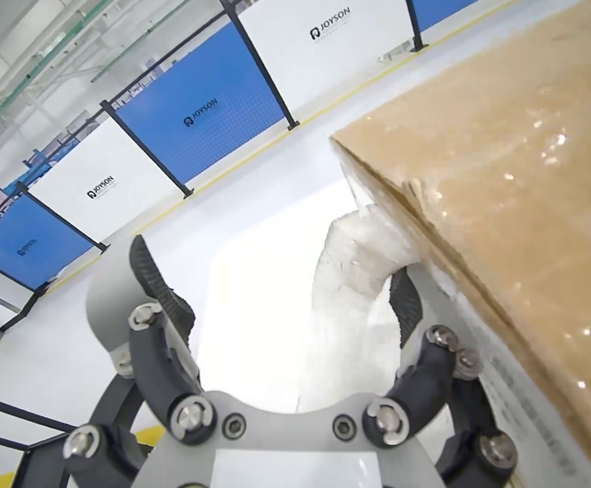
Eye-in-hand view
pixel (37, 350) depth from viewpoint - 2.3 metres
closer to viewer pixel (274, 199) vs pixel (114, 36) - pixel (274, 199)
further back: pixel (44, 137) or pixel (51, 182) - pixel (44, 137)
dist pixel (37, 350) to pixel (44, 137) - 6.0 metres
